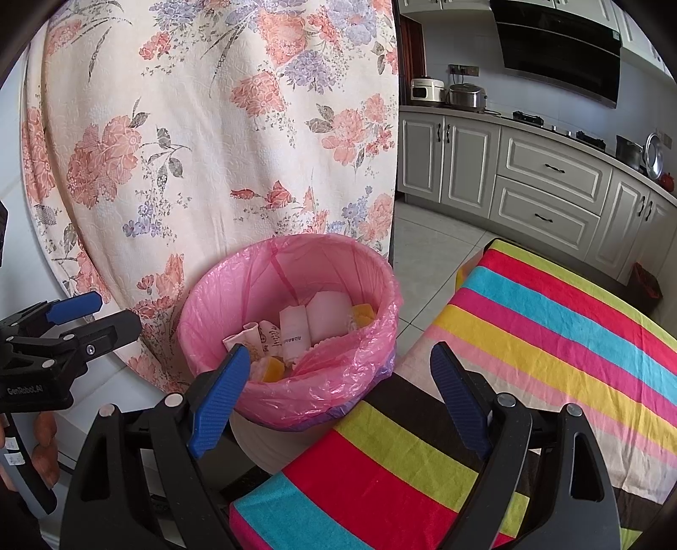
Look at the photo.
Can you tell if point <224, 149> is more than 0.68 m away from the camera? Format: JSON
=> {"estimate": false}
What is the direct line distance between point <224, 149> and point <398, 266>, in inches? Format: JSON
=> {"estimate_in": 48.0}
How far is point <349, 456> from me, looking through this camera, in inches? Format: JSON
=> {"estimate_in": 7.9}
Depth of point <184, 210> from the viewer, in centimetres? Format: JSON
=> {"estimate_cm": 30.5}
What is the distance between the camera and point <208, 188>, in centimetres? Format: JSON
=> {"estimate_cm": 31.5}
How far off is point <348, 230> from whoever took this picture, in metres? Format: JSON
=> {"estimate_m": 0.559}
